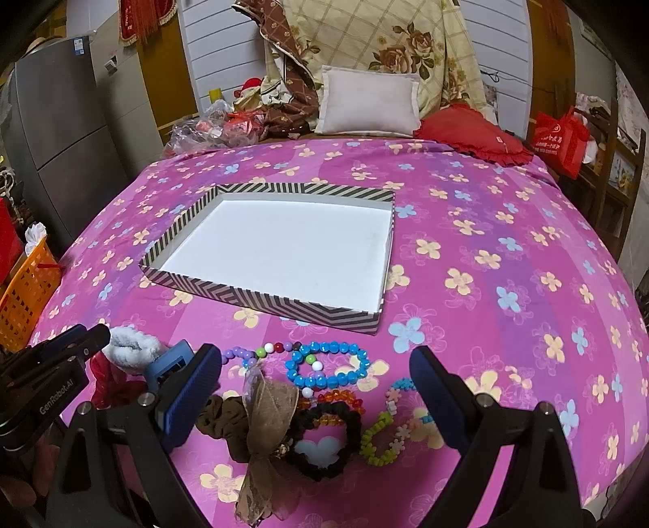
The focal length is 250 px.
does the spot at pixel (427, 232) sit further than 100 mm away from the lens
Yep
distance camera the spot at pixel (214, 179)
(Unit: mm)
From the lens, the spot at pixel (214, 179) is about 559 mm away.
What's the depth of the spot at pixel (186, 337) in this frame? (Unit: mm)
The spot at pixel (186, 337) appears at a camera distance of 251 mm.
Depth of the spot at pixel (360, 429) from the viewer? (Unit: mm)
The camera is separated from the spot at pixel (360, 429) by 161 mm.
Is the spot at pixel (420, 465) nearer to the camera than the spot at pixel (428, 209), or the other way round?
Weighing the spot at pixel (428, 209) against the spot at pixel (420, 465) for camera distance, the nearer is the spot at pixel (420, 465).
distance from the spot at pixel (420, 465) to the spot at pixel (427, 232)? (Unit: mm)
The distance of the spot at pixel (420, 465) from the spot at pixel (427, 232) is about 293 mm.
